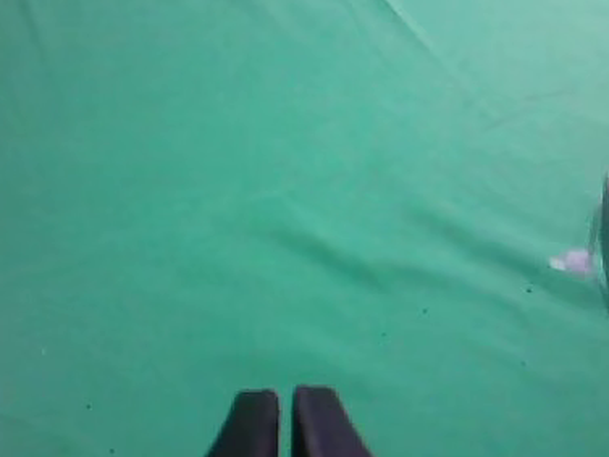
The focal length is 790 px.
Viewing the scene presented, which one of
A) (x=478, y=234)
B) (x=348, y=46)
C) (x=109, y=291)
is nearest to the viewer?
(x=109, y=291)

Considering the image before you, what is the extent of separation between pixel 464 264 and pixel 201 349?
0.454 ft

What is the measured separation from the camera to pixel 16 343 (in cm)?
36.7

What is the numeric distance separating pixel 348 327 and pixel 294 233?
0.062m

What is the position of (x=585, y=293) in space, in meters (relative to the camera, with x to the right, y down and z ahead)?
(0.136, 0.031, 0.392)

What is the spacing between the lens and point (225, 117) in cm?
46.6

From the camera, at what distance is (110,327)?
1.225 feet

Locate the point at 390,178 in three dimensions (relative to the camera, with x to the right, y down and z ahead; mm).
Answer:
(47, -27, 438)

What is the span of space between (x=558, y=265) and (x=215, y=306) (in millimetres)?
171

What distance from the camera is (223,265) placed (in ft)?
1.306

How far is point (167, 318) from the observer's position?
0.377 m

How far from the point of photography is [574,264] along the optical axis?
1.323ft

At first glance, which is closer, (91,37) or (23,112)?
(23,112)

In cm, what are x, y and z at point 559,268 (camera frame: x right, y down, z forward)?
(12.7, 2.0, 40.1)

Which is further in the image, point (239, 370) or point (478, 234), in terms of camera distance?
point (478, 234)

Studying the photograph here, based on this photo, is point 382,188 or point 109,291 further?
point 382,188

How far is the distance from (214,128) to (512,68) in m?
0.189

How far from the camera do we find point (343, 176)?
1.437 feet

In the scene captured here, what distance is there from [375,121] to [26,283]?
21.4 centimetres

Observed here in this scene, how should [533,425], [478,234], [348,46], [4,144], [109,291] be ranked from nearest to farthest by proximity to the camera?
[533,425], [109,291], [478,234], [4,144], [348,46]

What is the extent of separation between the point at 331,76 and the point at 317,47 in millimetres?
29

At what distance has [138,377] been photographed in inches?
14.07

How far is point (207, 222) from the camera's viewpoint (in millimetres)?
416
